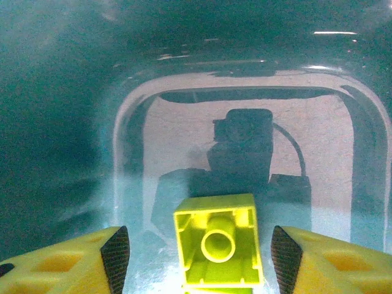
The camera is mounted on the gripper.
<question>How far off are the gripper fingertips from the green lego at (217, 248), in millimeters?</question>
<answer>14 mm</answer>
